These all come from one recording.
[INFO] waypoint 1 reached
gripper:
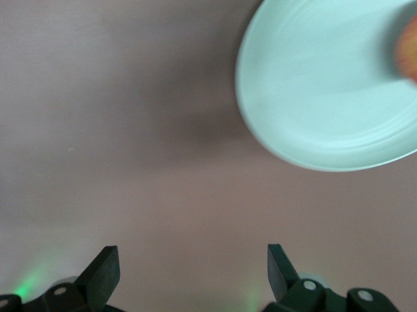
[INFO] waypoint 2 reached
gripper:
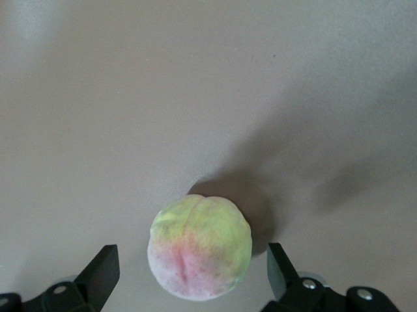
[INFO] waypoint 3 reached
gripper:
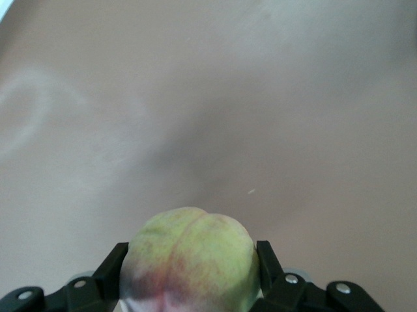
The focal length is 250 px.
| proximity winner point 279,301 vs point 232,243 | point 279,301 |
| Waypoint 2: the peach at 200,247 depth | 16.3 centimetres |
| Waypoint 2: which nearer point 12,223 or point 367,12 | point 367,12 |
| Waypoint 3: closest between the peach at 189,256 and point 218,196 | the peach at 189,256 |
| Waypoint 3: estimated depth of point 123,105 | 37.3 centimetres |
